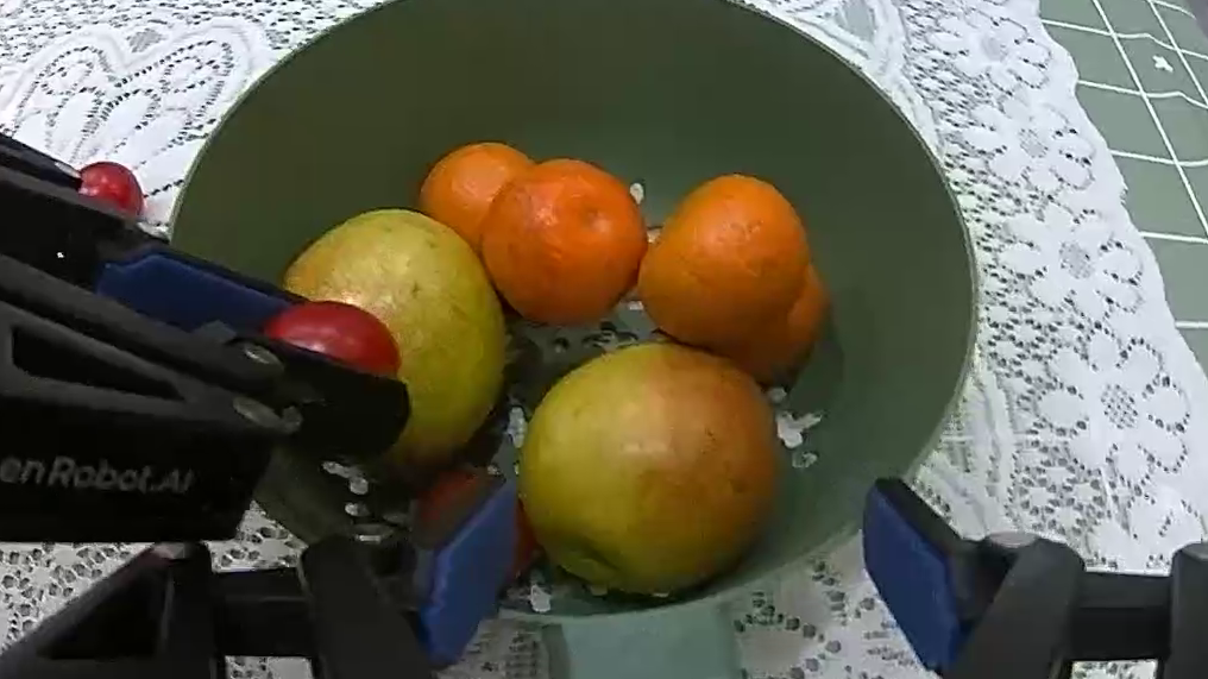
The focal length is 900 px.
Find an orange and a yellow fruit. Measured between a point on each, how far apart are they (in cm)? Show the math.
Orange: at (564, 237), depth ≈ 22.4 cm
Yellow fruit: at (398, 263), depth ≈ 21.5 cm
Difference across the image ≈ 4.1 cm
Depth difference = 22.4 - 21.5 = 0.9 cm
Total distance = √(difference across the image² + depth difference²) = √(4.1² + 0.9²) = 4.2 cm
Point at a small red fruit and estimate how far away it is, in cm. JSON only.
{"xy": [346, 333], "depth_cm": 17.4}
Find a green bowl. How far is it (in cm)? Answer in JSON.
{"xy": [669, 86], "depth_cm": 27.8}
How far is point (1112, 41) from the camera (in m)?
0.435
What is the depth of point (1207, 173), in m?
0.377
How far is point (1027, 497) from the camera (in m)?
0.263
